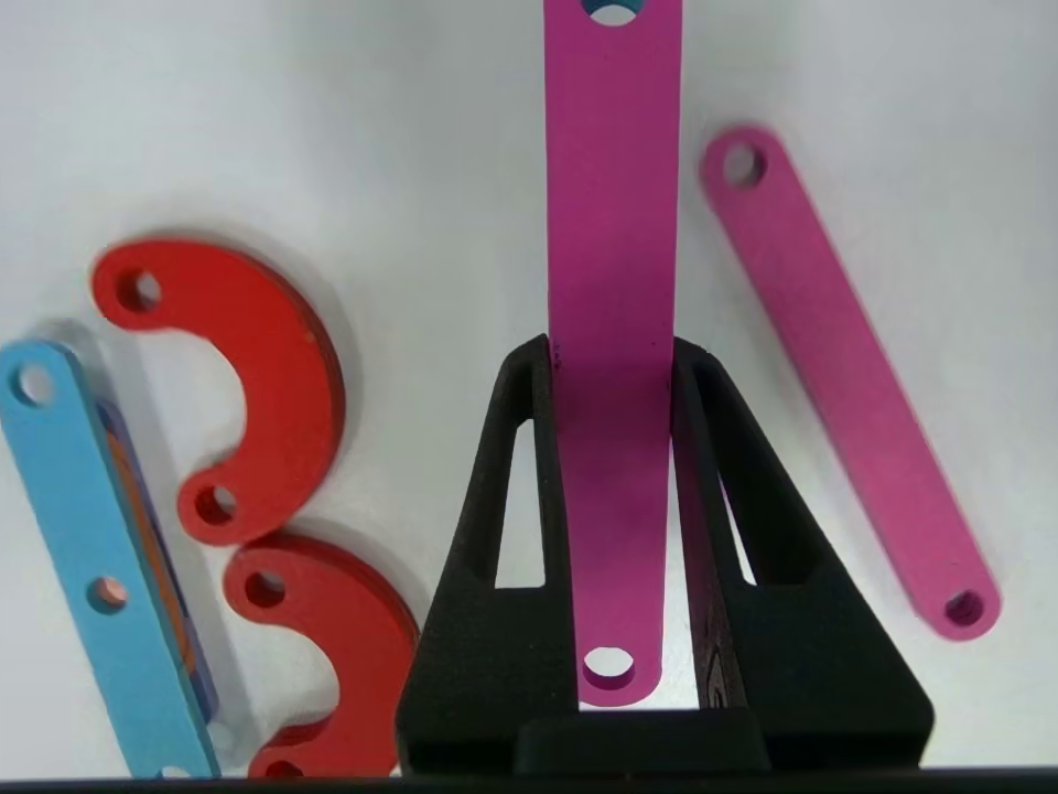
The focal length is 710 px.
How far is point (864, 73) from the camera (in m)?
0.149
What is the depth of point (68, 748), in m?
0.184
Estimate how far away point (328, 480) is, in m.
0.168
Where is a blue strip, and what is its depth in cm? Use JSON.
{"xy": [98, 562], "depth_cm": 16.1}
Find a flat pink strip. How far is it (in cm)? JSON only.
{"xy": [614, 220], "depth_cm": 11.4}
